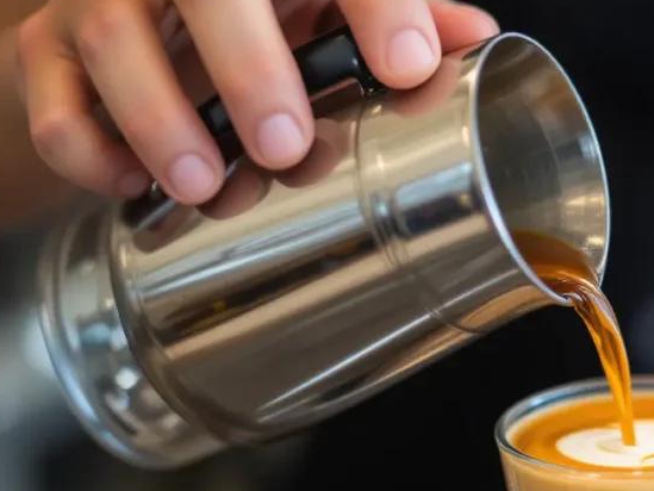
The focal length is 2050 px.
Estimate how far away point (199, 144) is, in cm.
48.4
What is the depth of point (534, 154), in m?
0.501
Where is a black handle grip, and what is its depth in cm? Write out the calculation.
Position in the image: (316, 78)
Opposite edges: (123, 212), (355, 43)
Size in pixels = √((355 − 123)² + (212 − 43)²) = 287 px
True size ≈ 6.8 cm
Distance = focal length × true size ÷ size in pixels = 2050 × 6.8 ÷ 287 = 48.6 cm
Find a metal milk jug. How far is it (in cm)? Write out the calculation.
Position in the image: (322, 252)
Opposite edges: (63, 389), (586, 116)
Size in pixels = √((586 − 63)² + (389 − 116)²) = 590 px
True size ≈ 14.0 cm
Distance = focal length × true size ÷ size in pixels = 2050 × 14.0 ÷ 590 = 48.6 cm
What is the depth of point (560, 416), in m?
0.535
